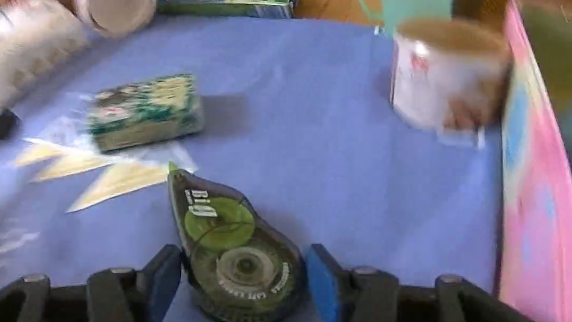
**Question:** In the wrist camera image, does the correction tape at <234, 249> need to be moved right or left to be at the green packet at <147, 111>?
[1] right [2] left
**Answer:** 2

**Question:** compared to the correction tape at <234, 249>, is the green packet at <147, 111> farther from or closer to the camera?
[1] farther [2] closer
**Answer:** 1

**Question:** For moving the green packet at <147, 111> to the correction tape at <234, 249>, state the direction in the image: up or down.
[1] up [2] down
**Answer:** 2

